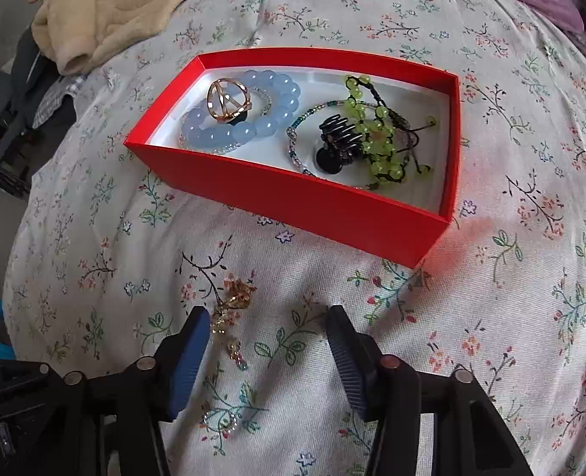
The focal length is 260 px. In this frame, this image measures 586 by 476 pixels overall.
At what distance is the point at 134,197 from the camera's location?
0.183 meters

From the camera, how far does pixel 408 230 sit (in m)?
0.095

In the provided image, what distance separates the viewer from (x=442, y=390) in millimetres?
64

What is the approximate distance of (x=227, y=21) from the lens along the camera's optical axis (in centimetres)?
25.2

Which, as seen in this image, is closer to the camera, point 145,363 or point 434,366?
point 145,363

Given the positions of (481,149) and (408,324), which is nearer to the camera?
(408,324)

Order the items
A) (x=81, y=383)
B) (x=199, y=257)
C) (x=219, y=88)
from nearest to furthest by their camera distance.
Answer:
1. (x=81, y=383)
2. (x=219, y=88)
3. (x=199, y=257)

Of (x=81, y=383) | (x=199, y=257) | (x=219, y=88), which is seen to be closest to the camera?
(x=81, y=383)

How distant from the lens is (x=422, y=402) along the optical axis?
0.063 m

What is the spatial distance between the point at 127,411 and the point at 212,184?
12.1 centimetres

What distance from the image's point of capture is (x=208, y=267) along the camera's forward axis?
15.1 cm

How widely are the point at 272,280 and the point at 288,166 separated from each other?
6.1cm

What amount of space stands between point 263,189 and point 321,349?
3.26 inches

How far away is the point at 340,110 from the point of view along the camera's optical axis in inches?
5.19

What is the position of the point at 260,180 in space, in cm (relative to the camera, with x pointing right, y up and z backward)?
(-1.4, 2.5, -11.1)

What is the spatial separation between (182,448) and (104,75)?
62.0 centimetres

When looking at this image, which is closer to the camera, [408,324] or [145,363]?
[145,363]

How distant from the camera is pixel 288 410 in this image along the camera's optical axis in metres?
0.115

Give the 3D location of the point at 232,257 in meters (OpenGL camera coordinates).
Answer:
(-0.035, -0.011, -0.150)

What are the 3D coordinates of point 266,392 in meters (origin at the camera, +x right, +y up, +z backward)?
(-0.013, -0.081, -0.121)

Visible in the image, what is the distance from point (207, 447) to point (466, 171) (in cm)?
22.8

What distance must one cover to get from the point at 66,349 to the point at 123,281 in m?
0.099

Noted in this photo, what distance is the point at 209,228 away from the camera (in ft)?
0.530
